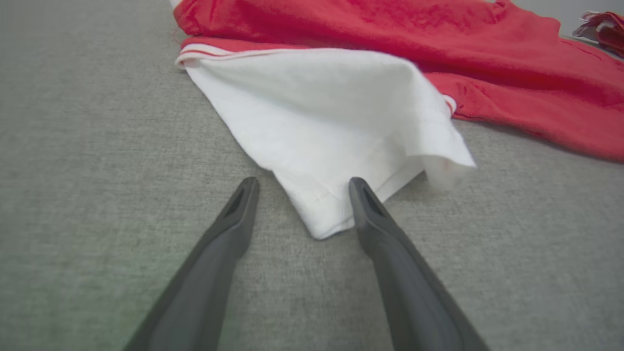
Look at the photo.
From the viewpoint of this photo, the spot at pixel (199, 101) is 127 mm away.
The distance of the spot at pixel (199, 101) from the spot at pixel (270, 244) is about 87 mm.
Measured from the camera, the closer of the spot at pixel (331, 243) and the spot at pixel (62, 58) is the spot at pixel (331, 243).
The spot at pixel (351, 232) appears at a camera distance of 97 mm.
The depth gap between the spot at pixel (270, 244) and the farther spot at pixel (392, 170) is 21 mm.
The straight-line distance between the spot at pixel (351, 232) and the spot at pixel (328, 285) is 23 mm.
